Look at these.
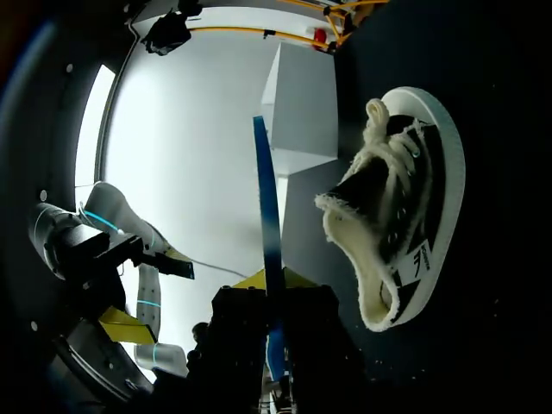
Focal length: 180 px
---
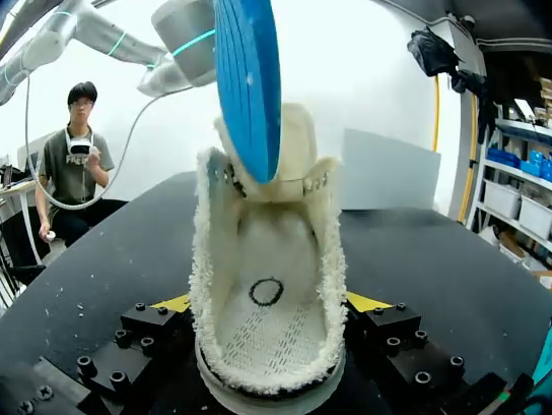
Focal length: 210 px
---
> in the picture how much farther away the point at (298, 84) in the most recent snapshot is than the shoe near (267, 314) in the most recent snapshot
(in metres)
0.971
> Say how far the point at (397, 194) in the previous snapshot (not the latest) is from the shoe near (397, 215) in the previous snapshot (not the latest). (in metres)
0.015
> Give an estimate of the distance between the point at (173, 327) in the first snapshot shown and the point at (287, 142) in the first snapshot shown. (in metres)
1.768
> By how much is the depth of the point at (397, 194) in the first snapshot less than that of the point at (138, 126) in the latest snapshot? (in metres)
1.028
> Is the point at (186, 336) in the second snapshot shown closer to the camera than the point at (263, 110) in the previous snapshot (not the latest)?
yes
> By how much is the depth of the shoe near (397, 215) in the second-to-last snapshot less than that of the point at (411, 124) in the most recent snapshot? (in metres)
1.016
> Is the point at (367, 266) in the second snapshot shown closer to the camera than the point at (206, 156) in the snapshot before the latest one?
yes
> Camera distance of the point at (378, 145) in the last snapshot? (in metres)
0.342
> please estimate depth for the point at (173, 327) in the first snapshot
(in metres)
1.162
